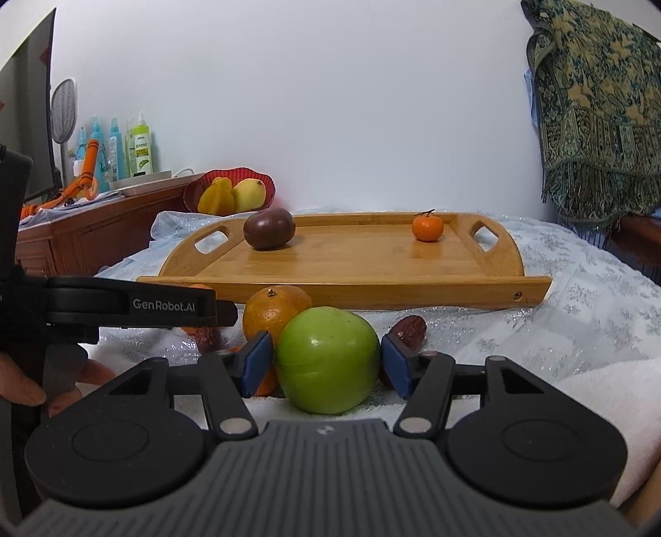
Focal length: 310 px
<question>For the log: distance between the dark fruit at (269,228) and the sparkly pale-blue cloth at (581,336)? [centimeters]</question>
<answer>They're about 35.0 centimeters apart.</answer>
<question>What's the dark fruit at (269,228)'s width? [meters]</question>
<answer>It's about 0.066 meters across.</answer>
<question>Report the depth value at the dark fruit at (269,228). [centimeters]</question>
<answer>Somewhere near 37.3 centimeters.</answer>
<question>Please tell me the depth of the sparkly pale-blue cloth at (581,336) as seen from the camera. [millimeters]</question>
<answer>174 millimeters or so.</answer>
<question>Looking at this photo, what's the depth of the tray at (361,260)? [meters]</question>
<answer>0.329 meters.</answer>
